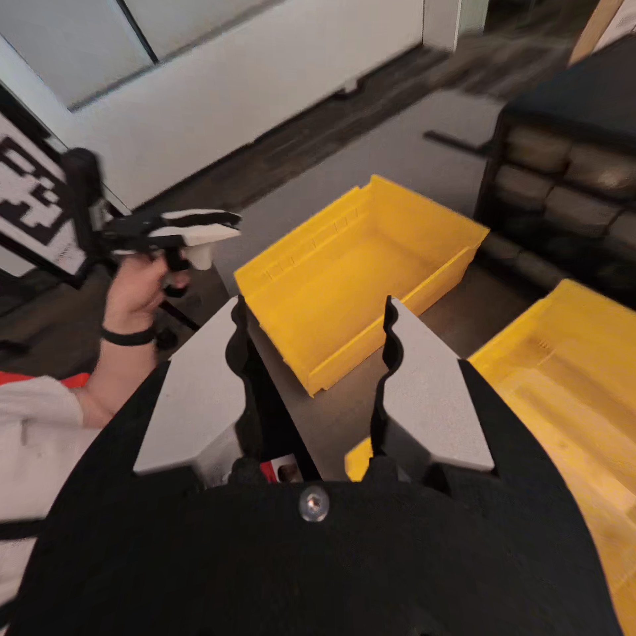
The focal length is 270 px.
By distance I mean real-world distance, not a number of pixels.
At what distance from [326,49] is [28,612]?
337.2 centimetres

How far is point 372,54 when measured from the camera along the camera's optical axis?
2.573 m

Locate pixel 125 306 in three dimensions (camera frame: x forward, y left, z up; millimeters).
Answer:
(342, 247, 15)

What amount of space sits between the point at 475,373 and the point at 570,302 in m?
0.277

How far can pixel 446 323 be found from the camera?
381mm

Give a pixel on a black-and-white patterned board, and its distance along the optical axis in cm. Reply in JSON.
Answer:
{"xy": [30, 206], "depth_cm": 54.3}

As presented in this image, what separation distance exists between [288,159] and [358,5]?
1475mm

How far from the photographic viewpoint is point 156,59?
1952 millimetres

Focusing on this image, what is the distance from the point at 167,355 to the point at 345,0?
3.136 meters

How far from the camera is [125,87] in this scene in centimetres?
192.8

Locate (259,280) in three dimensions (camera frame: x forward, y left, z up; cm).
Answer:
(43.2, 9.4, 6.0)

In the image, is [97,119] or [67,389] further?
[97,119]

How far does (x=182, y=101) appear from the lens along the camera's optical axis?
212.9 cm

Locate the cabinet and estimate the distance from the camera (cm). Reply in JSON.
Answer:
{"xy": [568, 172], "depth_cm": 25.2}

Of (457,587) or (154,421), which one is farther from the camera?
(154,421)

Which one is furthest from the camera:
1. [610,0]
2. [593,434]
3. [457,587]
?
[610,0]

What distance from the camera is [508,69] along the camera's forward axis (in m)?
2.056

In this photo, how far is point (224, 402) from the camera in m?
0.075

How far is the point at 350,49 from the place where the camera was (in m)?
2.462
